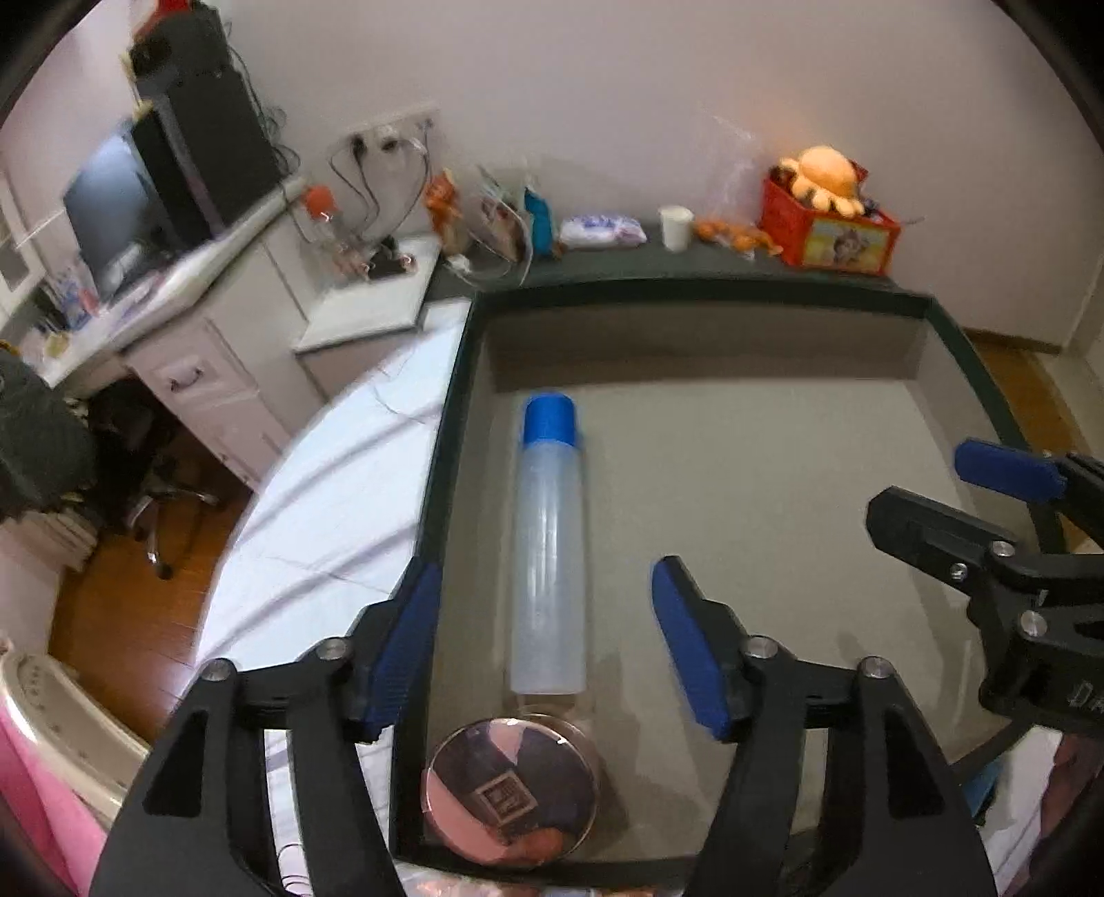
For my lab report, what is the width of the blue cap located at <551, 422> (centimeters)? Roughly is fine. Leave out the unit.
2
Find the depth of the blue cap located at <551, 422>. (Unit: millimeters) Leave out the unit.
180
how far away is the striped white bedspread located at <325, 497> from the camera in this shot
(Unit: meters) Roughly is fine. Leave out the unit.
0.20
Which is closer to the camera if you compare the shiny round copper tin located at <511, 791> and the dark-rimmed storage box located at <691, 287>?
shiny round copper tin
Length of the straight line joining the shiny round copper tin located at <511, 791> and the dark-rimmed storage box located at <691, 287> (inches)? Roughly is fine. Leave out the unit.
8
